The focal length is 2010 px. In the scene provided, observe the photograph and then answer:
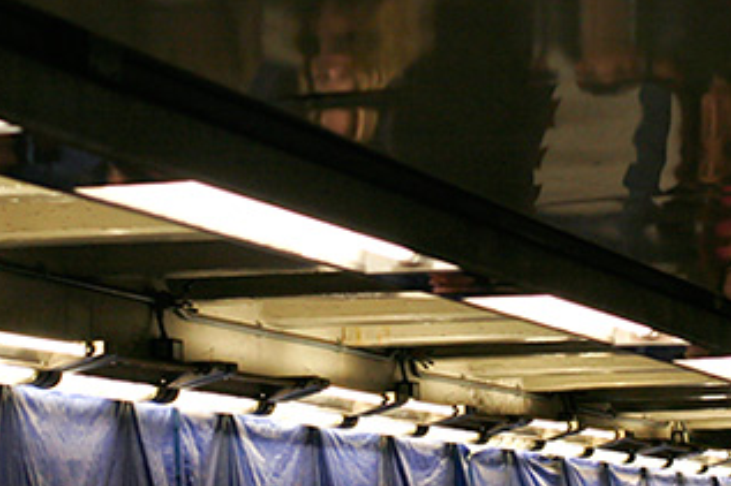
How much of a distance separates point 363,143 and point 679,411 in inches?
375

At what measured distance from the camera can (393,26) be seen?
3954 millimetres

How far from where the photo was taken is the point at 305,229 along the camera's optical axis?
533 cm

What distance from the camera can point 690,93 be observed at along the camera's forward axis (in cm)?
449

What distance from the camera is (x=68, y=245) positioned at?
24.6 feet

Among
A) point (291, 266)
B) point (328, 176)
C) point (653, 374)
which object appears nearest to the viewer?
point (328, 176)

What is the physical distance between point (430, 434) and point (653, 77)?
26.0ft

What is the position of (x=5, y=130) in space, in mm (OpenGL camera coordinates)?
(-723, 229, -4108)

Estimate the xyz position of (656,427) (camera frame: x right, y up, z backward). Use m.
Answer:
(2.29, -1.46, -15.85)

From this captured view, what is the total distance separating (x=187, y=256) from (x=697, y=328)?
6.64ft

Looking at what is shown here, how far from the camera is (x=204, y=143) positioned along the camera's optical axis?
15.2ft

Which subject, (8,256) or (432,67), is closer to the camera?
(432,67)

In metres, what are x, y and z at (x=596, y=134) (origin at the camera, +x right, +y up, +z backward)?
(0.56, 0.26, -4.89)

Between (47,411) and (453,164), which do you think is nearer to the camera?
(453,164)

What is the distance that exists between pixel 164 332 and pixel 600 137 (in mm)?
4291

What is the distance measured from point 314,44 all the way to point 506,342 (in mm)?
6290

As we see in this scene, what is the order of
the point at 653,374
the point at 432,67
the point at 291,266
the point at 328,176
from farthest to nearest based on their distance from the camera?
the point at 653,374 > the point at 291,266 > the point at 328,176 > the point at 432,67

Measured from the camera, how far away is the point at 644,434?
623 inches

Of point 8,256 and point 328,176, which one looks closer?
point 328,176

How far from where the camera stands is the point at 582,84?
14.4ft

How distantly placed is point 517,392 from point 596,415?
1197mm

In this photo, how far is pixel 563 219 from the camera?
6157 millimetres

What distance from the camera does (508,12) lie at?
3867mm
